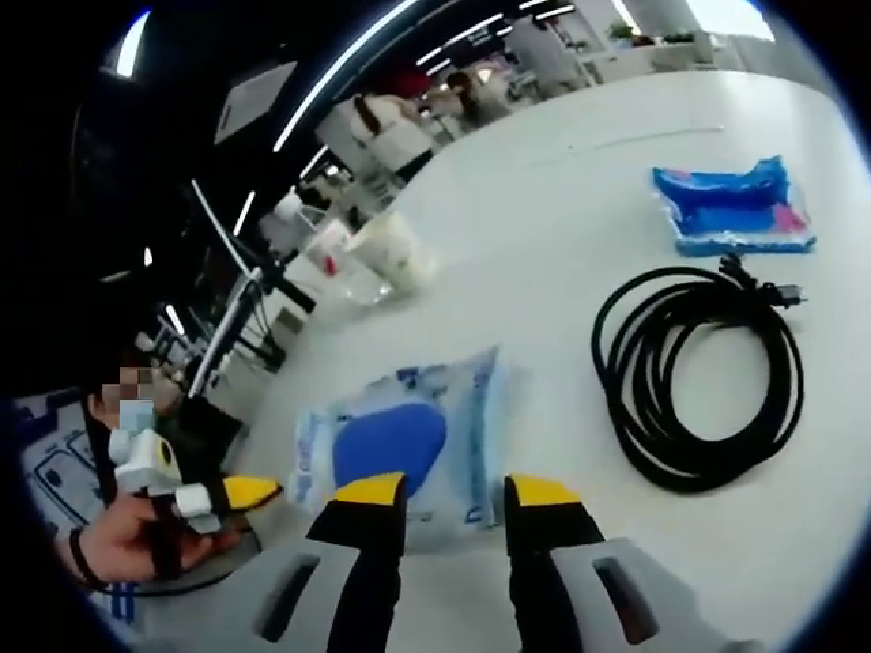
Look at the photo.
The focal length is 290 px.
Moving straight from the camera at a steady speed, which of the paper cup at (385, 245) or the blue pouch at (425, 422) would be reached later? The paper cup
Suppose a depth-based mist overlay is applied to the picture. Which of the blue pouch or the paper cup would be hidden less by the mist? The blue pouch
